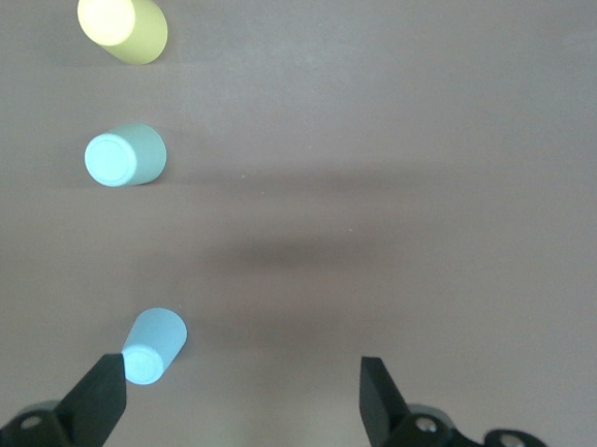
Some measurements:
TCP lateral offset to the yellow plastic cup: Left by 5.4in
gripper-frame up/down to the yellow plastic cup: Up by 9.0in
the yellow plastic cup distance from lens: 15.2in
